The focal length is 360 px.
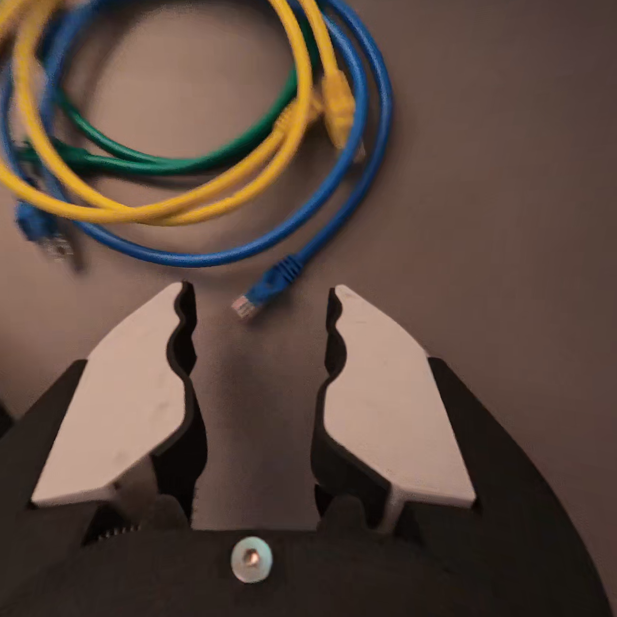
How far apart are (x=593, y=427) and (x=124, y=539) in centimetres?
20.8

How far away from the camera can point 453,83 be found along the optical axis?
7.54 inches

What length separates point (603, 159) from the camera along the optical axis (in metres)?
0.195

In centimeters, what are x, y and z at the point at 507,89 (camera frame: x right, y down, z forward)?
(9.6, -11.0, 19.4)

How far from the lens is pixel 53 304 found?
163 millimetres

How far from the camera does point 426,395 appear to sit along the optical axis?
85 millimetres

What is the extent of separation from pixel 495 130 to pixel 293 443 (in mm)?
183

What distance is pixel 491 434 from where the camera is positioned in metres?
0.077

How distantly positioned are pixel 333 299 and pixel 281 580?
83mm

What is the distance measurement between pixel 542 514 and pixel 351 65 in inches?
7.06

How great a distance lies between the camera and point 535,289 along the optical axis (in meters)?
0.187

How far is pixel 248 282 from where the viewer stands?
0.174m

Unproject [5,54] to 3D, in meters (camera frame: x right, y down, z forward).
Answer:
(-0.162, -0.136, 0.170)

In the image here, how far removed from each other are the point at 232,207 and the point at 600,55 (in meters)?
0.200

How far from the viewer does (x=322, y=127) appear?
183 millimetres

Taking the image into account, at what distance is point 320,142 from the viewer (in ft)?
0.600

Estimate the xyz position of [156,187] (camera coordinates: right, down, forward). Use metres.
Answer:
(-0.079, -0.062, 0.172)
